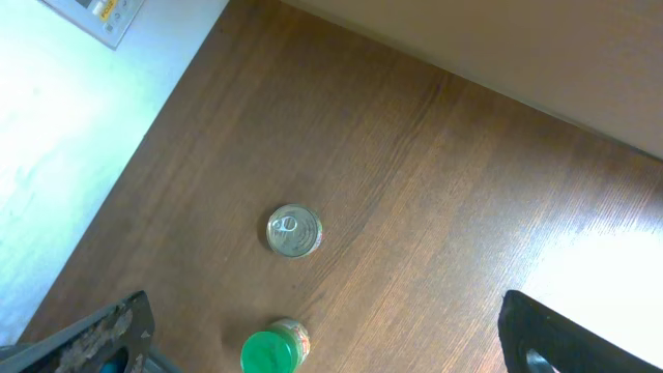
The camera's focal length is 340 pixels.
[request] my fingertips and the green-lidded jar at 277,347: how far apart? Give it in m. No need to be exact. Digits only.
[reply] 0.35
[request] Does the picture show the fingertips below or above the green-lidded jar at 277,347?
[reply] above
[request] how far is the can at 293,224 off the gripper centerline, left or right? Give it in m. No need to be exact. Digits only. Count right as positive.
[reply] -0.05
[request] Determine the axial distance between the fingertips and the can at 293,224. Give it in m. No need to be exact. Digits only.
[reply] 0.34
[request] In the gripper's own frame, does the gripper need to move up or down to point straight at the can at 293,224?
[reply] down
